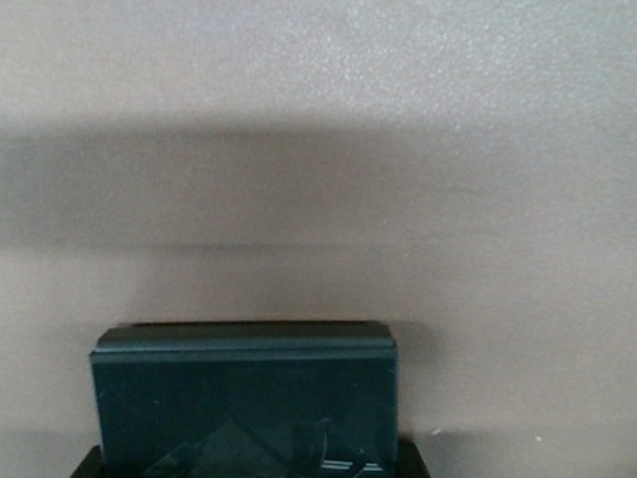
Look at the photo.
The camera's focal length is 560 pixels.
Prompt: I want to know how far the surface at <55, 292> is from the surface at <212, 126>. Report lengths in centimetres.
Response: approx 5.8 centimetres

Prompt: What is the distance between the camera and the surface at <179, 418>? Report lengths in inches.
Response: Depth: 4.9 inches.

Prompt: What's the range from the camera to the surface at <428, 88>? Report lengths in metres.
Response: The surface at <428, 88> sits about 0.125 metres away.

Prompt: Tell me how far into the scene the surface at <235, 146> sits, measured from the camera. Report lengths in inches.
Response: About 5.0 inches.

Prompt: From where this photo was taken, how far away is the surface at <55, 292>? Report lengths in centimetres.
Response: The surface at <55, 292> sits about 13.6 centimetres away.

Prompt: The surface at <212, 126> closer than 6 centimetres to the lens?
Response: no

